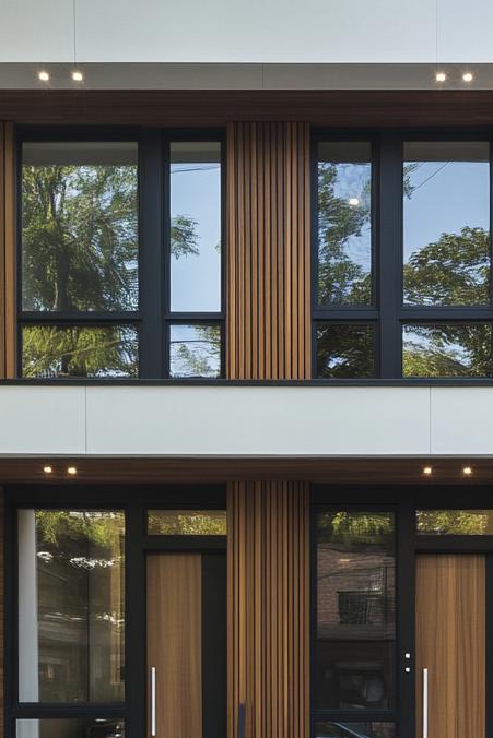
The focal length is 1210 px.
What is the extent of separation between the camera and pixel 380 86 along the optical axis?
9781mm

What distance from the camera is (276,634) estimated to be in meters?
10.1

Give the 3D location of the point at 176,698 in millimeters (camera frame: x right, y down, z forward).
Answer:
(-589, 2775, 10263)

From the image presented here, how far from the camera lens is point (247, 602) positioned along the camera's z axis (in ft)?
33.2

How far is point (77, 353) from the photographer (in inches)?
403

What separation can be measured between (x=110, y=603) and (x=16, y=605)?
799 millimetres

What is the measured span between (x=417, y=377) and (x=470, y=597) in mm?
1964

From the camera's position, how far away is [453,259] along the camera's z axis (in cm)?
1021

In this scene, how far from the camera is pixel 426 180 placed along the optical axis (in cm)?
1026

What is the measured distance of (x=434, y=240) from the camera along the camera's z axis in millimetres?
10200

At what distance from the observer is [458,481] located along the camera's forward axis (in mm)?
10331

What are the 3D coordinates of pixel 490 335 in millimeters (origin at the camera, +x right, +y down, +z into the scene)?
(2051, -282, 10168)

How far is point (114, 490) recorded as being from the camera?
10.5 meters

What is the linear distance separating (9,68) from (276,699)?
5.57 metres

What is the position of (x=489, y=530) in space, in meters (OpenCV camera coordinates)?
(2.08, 1.38, 10.39)

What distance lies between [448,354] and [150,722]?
156 inches

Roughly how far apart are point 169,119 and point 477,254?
2835mm

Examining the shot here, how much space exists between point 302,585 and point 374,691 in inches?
41.8
